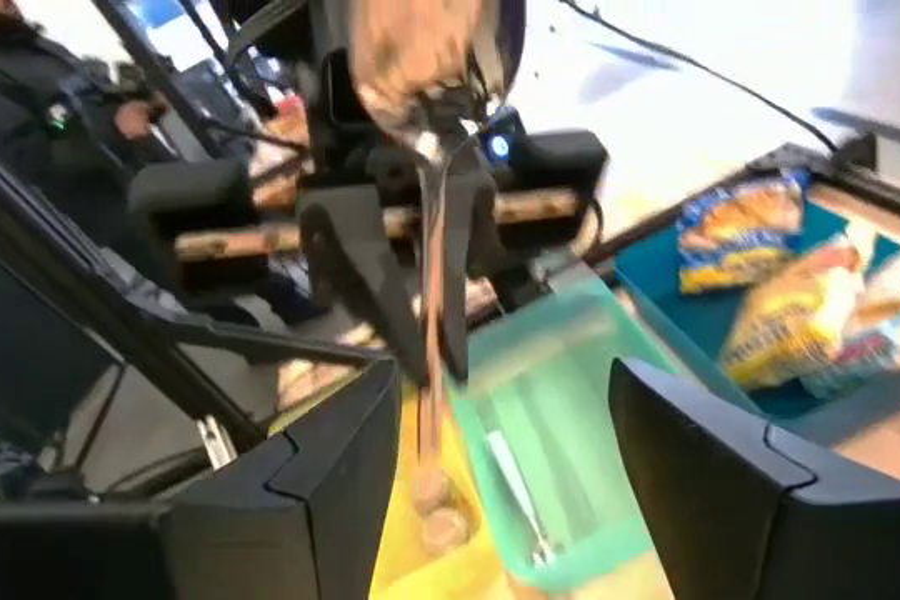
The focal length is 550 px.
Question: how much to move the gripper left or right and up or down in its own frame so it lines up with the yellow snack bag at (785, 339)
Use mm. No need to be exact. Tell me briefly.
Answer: Move 221 mm right and 110 mm down.

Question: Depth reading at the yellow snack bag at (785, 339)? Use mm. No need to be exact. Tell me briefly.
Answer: 390 mm or so.

